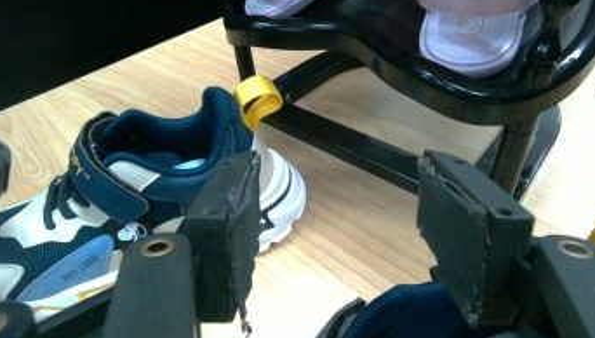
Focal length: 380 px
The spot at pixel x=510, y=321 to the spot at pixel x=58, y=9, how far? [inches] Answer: approx. 49.0 inches
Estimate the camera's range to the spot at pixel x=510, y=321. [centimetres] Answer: approx. 7.7 centimetres
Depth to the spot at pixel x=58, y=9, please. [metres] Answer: approx. 1.010 metres
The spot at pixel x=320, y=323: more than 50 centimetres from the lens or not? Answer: no
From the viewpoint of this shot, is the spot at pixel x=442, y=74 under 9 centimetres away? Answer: no
